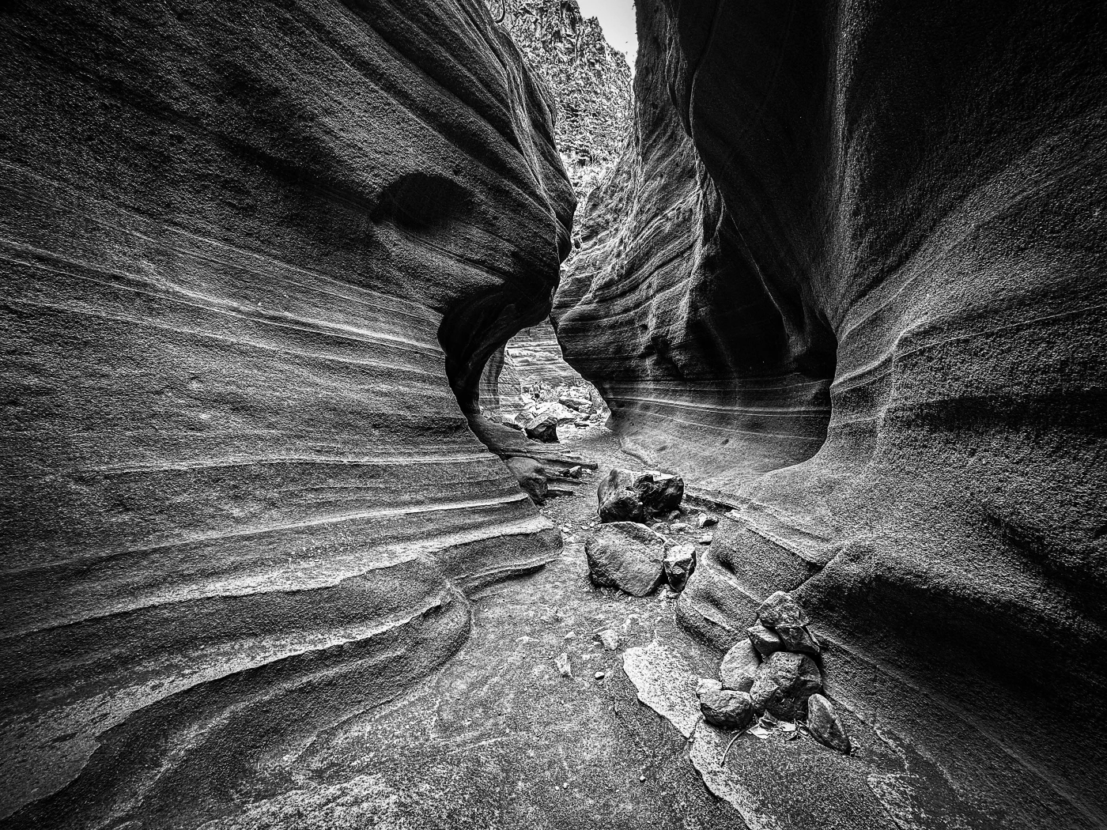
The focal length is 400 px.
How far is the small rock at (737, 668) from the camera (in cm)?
219.3
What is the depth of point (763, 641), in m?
2.201
